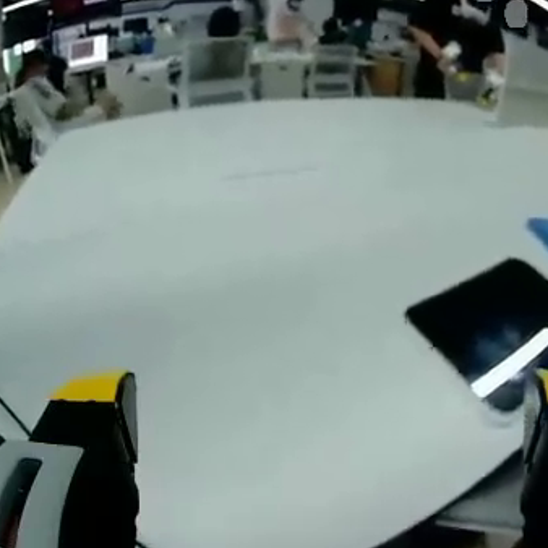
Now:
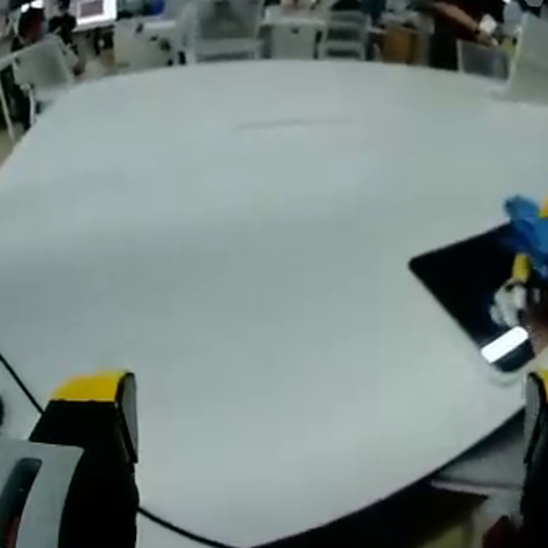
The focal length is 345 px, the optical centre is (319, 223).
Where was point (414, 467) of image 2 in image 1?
[417, 509]
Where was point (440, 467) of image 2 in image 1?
[442, 508]
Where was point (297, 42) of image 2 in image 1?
[286, 79]
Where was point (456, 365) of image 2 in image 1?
[455, 410]
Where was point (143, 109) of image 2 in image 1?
[137, 159]
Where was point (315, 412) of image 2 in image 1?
[320, 464]
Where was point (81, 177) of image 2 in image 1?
[80, 232]
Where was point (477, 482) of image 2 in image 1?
[482, 520]
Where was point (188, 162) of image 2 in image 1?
[185, 217]
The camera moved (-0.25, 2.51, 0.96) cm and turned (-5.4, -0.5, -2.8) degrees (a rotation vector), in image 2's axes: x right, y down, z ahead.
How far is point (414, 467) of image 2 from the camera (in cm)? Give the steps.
Same point in image 1: (417, 509)
Lens distortion: too large to triangulate
Depth by eye ≈ 18.9 cm
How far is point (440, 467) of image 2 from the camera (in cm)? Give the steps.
Same point in image 1: (442, 508)
Lens distortion: too large to triangulate
Depth by eye ≈ 18.8 cm
